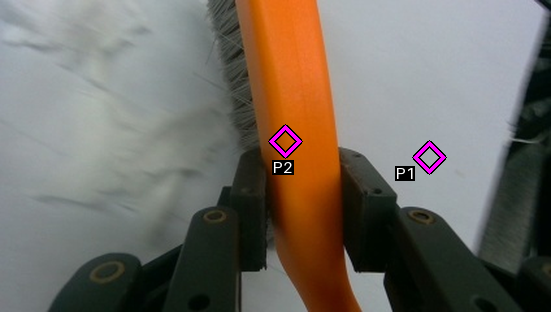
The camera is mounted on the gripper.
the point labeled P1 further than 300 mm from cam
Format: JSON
{"estimate": false}
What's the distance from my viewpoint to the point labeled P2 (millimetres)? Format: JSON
{"estimate_mm": 81}
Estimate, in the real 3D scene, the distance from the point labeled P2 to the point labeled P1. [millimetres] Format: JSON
{"estimate_mm": 151}
